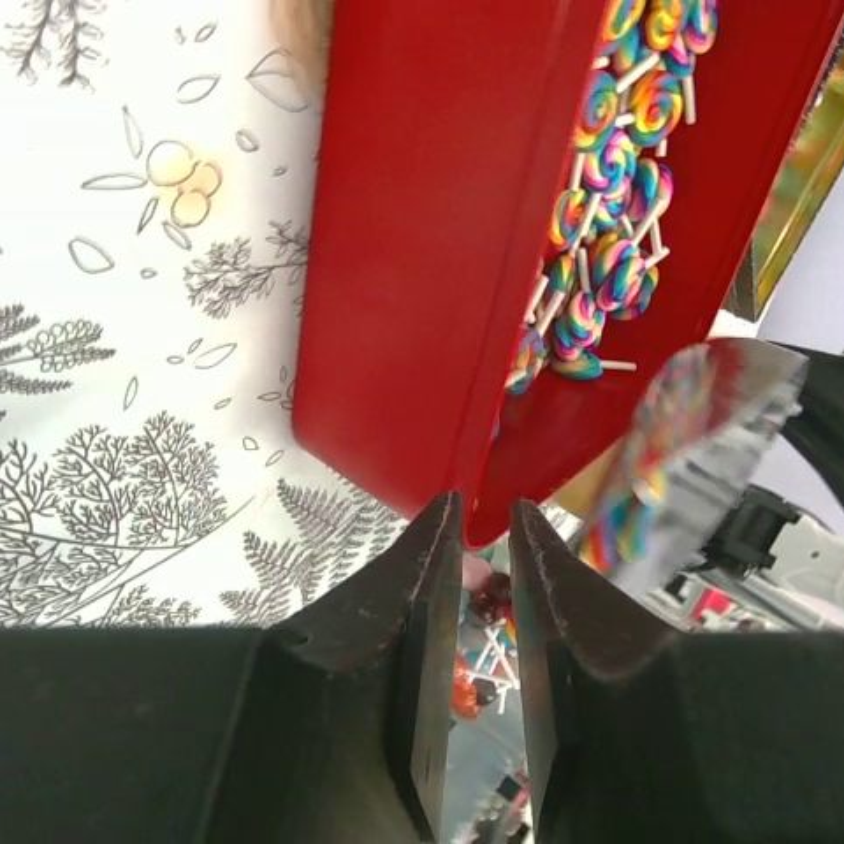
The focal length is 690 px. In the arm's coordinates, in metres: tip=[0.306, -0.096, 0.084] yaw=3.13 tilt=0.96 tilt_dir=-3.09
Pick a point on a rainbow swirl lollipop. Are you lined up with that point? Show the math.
Rainbow swirl lollipop: pixel (593, 139)
Going straight down, the gripper lands at: (266, 382)
Gap right in the image ~ 0.140 m
Gap up in the image ~ 0.015 m
Image right, in the arm's axes = (cos(yaw), sin(yaw)) = (cos(3.13), sin(3.13)) = (-1.000, 0.012)
Image up, in the arm's axes = (-sin(yaw), cos(yaw)) = (-0.012, -1.000)
Move = gap right * image right + gap up * image up = 0.140 * (-1.000, 0.012) + 0.015 * (-0.012, -1.000) = (-0.140, -0.013) m
Goal = tip + move = (0.306, -0.096) + (-0.140, -0.013) = (0.166, -0.109) m
Distance to move = sqrt((-0.140)**2 + (-0.013)**2) = 0.141 m
Lined up (within 0.02 m)? 0.141 >= 0.02, so no
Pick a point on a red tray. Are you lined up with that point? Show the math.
Red tray: pixel (452, 104)
Going straight down, the gripper lands at: (266, 382)
Gap right in the image ~ 0.034 m
Gap up in the image ~ 0.067 m
Image right, in the arm's axes = (cos(yaw), sin(yaw)) = (cos(3.13), sin(3.13)) = (-1.000, 0.012)
Image up, in the arm's axes = (-sin(yaw), cos(yaw)) = (-0.012, -1.000)
Move = gap right * image right + gap up * image up = 0.034 * (-1.000, 0.012) + 0.067 * (-0.012, -1.000) = (-0.035, -0.067) m
Goal = tip + move = (0.306, -0.096) + (-0.035, -0.067) = (0.271, -0.163) m
Distance to move = sqrt((-0.035)**2 + (-0.067)**2) = 0.076 m
Lined up (within 0.02 m)? 0.076 >= 0.02, so no
